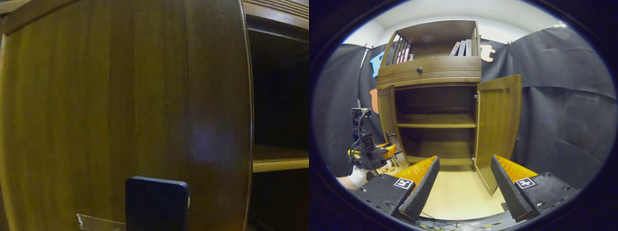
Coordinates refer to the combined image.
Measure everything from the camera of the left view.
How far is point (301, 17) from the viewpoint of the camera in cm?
28.9

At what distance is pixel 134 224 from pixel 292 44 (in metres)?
0.380

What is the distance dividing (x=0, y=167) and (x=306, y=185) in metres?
0.521

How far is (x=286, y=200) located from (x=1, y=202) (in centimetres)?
55.1

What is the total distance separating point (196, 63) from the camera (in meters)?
0.144

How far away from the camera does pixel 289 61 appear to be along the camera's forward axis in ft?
1.437

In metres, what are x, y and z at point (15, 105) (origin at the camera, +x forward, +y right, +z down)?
(0.217, -0.138, -0.016)

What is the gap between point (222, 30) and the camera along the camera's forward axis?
136 millimetres

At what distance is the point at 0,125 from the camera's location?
224 mm

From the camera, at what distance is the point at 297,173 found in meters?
0.447

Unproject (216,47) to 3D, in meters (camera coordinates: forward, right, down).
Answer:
(0.137, 0.036, -0.047)

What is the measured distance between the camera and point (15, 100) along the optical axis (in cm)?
21.6

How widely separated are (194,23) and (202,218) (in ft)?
0.451

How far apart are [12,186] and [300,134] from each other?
504 millimetres

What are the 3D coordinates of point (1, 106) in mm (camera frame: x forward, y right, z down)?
(225, -162, -18)

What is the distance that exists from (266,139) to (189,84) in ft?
1.633

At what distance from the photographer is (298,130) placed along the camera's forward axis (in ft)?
1.466

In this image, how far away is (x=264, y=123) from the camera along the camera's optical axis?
0.584m
